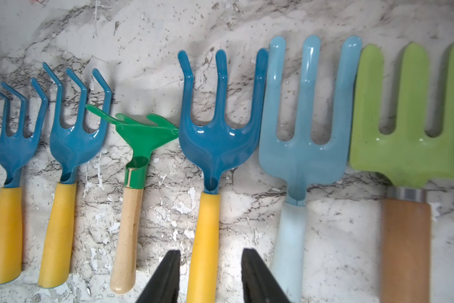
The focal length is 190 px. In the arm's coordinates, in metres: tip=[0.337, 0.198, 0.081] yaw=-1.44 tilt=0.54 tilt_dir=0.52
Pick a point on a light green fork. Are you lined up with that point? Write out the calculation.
Light green fork: at (410, 153)
Going straight down, the gripper lands at: (224, 220)
Error right in the picture ≈ 0.131 m
Error up in the picture ≈ 0.054 m
Picture right, in the arm's axes = (cos(yaw), sin(yaw)) = (cos(-1.44), sin(-1.44)) = (0.130, -0.991)
Picture up, in the arm's axes = (-sin(yaw), cos(yaw)) = (0.991, 0.130)
Move = error right * picture right + error up * picture up = 0.131 * (0.130, -0.991) + 0.054 * (0.991, 0.130) = (0.071, -0.123) m
Target = tip + move = (0.337, 0.198) + (0.071, -0.123) = (0.408, 0.075) m
Distance to move = sqrt(0.071^2 + (-0.123)^2) = 0.142 m
Lined up (within 0.02 m)? 0.142 >= 0.02, so no
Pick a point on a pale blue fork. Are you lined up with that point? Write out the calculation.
Pale blue fork: at (301, 153)
Going straight down, the gripper lands at: (224, 220)
Error right in the picture ≈ 0.062 m
Error up in the picture ≈ 0.055 m
Picture right, in the arm's axes = (cos(yaw), sin(yaw)) = (cos(-1.44), sin(-1.44)) = (0.130, -0.991)
Picture up, in the arm's axes = (-sin(yaw), cos(yaw)) = (0.991, 0.130)
Move = error right * picture right + error up * picture up = 0.062 * (0.130, -0.991) + 0.055 * (0.991, 0.130) = (0.063, -0.054) m
Target = tip + move = (0.337, 0.198) + (0.063, -0.054) = (0.400, 0.144) m
Distance to move = sqrt(0.063^2 + (-0.054)^2) = 0.083 m
Lined up (within 0.02 m)? 0.083 >= 0.02, so no
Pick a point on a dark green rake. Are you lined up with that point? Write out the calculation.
Dark green rake: at (138, 135)
Going straight down, the gripper lands at: (224, 220)
Error right in the picture ≈ -0.080 m
Error up in the picture ≈ 0.071 m
Picture right, in the arm's axes = (cos(yaw), sin(yaw)) = (cos(-1.44), sin(-1.44)) = (0.130, -0.991)
Picture up, in the arm's axes = (-sin(yaw), cos(yaw)) = (0.991, 0.130)
Move = error right * picture right + error up * picture up = -0.080 * (0.130, -0.991) + 0.071 * (0.991, 0.130) = (0.060, 0.089) m
Target = tip + move = (0.337, 0.198) + (0.060, 0.089) = (0.397, 0.287) m
Distance to move = sqrt(0.060^2 + 0.089^2) = 0.107 m
Lined up (within 0.02 m)? 0.107 >= 0.02, so no
